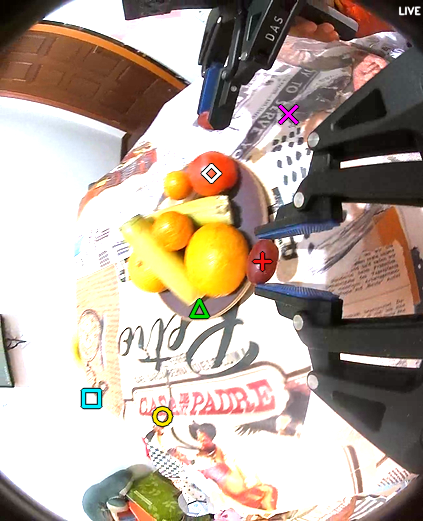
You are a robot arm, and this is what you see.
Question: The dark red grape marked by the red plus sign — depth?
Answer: 4.5 in

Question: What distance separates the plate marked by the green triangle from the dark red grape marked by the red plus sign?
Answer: 4.5 in

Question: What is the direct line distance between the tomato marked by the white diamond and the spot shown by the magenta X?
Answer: 4.9 in

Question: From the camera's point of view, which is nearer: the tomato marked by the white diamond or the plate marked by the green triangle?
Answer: the tomato

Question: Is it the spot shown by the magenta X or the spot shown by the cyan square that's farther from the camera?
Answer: the spot shown by the cyan square

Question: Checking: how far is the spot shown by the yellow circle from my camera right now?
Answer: 9.3 in

